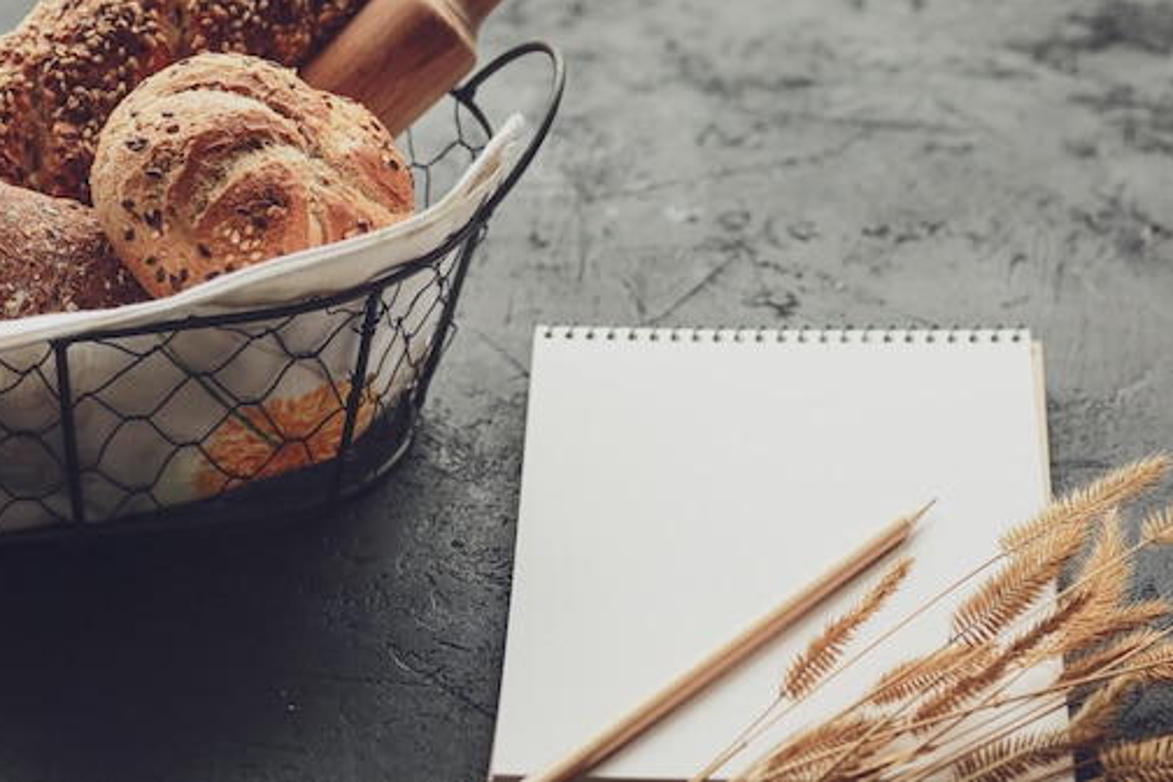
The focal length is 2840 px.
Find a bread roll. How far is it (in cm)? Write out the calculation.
Pixel: (238, 171)
Edge pixels: (91, 185), (401, 157)
Apparent span = sqrt((401 - 91)^2 + (185 - 157)^2) = 311 px
True span ≈ 9.1 cm
Distance = focal length * true span / apparent span = 2840 * 9.1 / 311 = 83.1 cm
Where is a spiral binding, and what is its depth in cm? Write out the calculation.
Pixel: (785, 333)
Edge pixels: (538, 333), (1032, 338)
Apparent span = sqrt((1032 - 538)^2 + (338 - 333)^2) = 494 px
True span ≈ 16.8 cm
Distance = focal length * true span / apparent span = 2840 * 16.8 / 494 = 96.6 cm
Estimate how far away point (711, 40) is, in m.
1.136
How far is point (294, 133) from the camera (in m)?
0.848
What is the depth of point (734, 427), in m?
0.935
